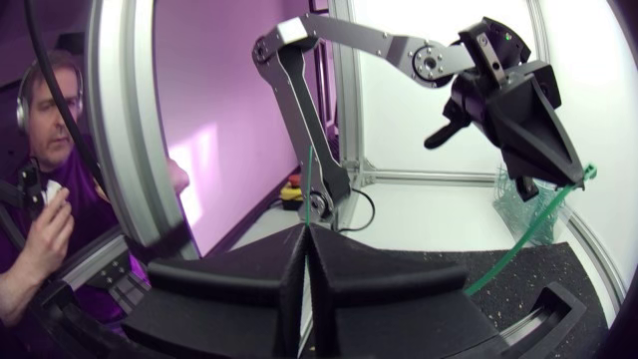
**Is it more than 5.4 m from the camera to pixel 321,53? Return a boolean.**
false

**Pixel 116,175 — depth?**
Maybe 0.08 m.

**Let me know the depth of pixel 489,80.**
Its depth is about 0.11 m.

**Estimate the true distance between pixel 250,171 and pixel 321,53.**
Around 1.68 m, point to point.

**Is pixel 250,171 further away from the camera than pixel 226,64? Return a boolean.**
true

**How much extra distance from the camera does pixel 321,106 have compared with pixel 470,201?**
2.19 m more distance.

**need distance pixel 470,201 to pixel 321,106**
Around 2.37 m, point to point.

